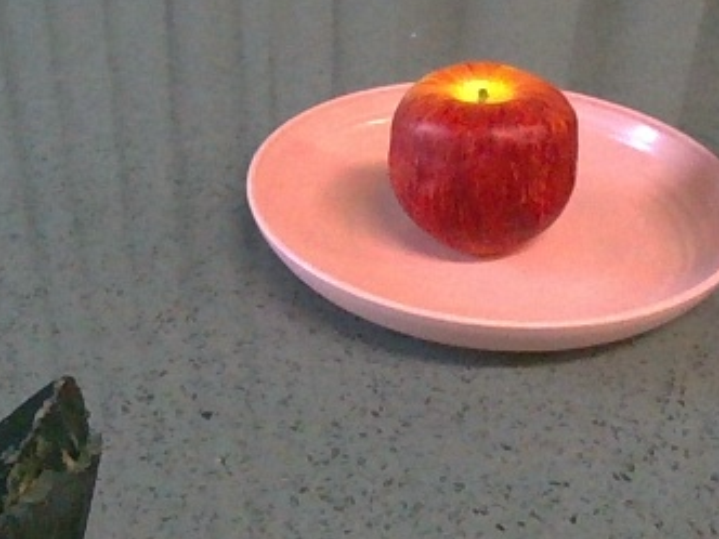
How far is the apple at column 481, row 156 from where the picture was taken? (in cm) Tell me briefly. The estimated depth of the apple at column 481, row 156 from the camera is 30 cm.
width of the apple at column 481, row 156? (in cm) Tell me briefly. The apple at column 481, row 156 is approximately 7 cm in width.
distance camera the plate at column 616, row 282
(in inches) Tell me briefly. The plate at column 616, row 282 sits 13 in from the camera.
